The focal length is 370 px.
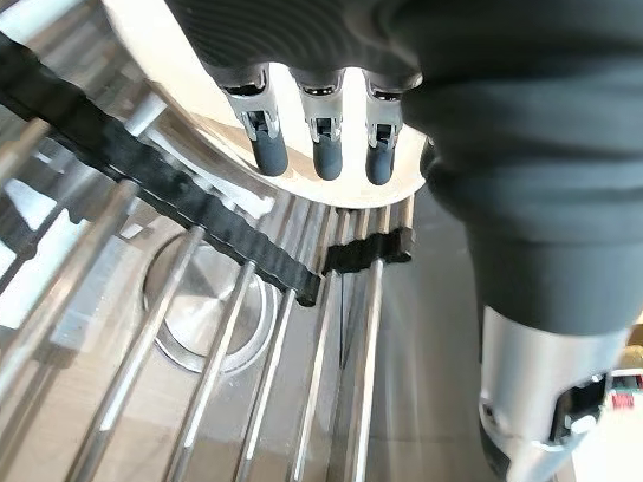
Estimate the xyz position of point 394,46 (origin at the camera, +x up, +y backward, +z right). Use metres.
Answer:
(0.034, -0.065, 0.013)

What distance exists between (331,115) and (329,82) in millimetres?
37

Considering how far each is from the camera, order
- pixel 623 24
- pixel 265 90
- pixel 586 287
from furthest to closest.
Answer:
pixel 265 90
pixel 586 287
pixel 623 24

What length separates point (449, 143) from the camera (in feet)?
0.21

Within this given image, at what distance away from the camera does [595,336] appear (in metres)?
0.07

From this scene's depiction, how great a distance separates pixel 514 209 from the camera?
0.06 m

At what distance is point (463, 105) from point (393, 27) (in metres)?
0.02

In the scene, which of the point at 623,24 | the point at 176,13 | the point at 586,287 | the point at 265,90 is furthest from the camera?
the point at 265,90

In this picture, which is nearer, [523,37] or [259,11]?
[523,37]

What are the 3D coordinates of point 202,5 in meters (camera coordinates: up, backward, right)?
(0.050, -0.083, -0.025)

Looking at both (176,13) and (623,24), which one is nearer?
(623,24)

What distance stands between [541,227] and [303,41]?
63mm

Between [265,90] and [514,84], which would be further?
[265,90]

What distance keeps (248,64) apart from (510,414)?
11.1 cm

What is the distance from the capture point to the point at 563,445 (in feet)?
0.27

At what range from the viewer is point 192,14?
0.09m

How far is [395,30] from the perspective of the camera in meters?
0.06

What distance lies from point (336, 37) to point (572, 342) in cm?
7.9

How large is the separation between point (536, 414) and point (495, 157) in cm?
6.1

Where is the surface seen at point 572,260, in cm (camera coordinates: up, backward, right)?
(-0.3, -6.1, 4.4)

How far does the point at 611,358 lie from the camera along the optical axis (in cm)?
7.1

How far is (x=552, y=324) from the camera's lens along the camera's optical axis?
6.9 centimetres

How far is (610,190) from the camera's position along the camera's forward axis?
0.05 m
